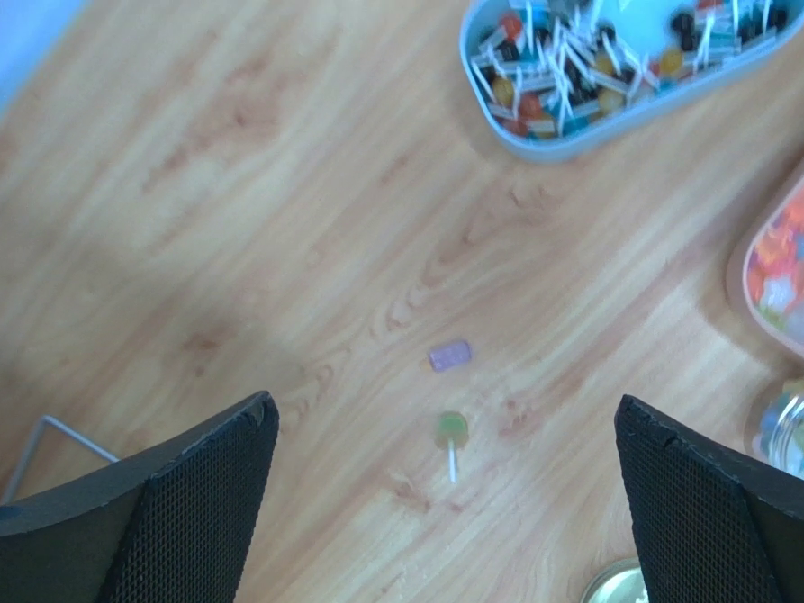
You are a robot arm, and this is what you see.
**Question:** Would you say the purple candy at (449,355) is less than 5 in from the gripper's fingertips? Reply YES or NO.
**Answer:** NO

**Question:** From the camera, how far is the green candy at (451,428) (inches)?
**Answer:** 15.0 in

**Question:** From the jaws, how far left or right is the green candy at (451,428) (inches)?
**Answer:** Right by 0.1 in

